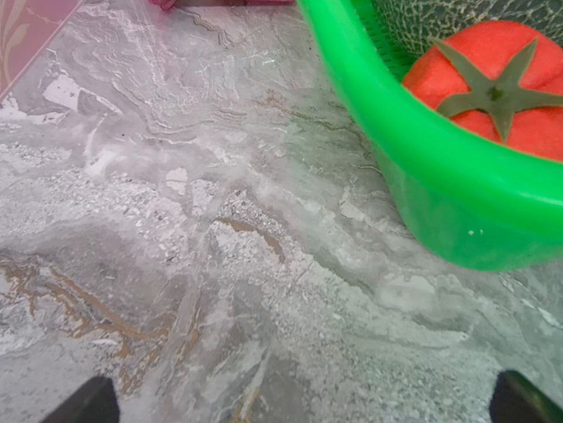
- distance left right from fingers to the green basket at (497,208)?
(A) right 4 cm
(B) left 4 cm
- (A) right 4 cm
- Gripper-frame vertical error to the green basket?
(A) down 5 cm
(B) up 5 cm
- (B) up 5 cm
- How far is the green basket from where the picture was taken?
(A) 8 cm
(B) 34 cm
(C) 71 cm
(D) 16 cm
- (A) 8 cm
